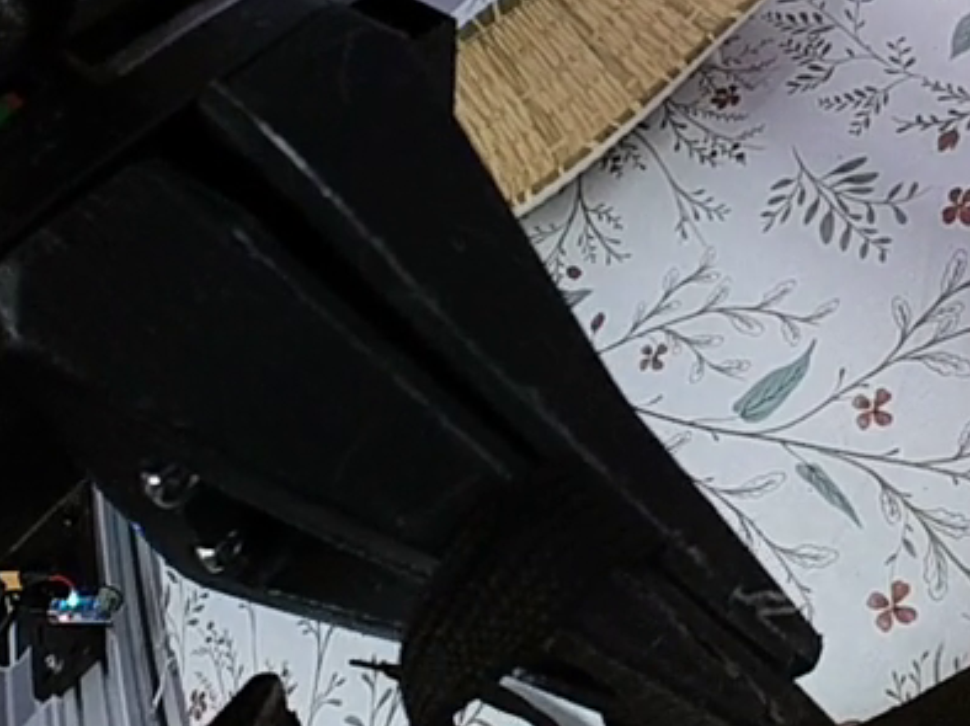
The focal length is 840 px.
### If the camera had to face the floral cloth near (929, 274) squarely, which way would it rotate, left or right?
right

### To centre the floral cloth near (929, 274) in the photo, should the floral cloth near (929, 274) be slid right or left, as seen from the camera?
left

